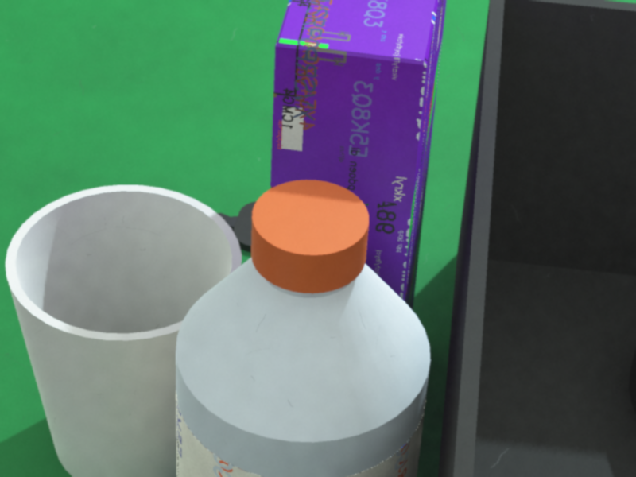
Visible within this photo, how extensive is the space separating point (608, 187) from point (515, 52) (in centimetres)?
6.8

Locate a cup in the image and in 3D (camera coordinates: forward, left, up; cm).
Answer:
(114, 288), at (59.3, 6.8, -1.7)

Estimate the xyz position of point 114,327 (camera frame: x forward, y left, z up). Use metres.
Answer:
(0.602, 0.069, -0.030)

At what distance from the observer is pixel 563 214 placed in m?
0.656

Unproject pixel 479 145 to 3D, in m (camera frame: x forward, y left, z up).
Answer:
(0.536, -0.049, 0.028)

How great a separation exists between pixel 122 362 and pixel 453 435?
4.41 inches

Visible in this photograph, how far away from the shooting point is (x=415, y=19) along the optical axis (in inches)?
18.87

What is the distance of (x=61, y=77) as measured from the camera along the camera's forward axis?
75.7 cm

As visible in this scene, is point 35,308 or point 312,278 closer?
point 312,278

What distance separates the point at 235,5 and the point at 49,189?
0.153m

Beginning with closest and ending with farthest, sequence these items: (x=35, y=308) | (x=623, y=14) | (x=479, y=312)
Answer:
(x=479, y=312) < (x=35, y=308) < (x=623, y=14)

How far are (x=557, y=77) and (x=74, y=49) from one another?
9.72 inches

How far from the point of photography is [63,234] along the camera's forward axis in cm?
57.2

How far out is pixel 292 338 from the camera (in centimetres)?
45.5

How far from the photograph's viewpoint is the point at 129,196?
57.5 centimetres

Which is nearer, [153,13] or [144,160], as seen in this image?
[144,160]

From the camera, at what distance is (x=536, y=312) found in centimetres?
65.3

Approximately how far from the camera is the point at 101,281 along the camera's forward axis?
0.590 meters
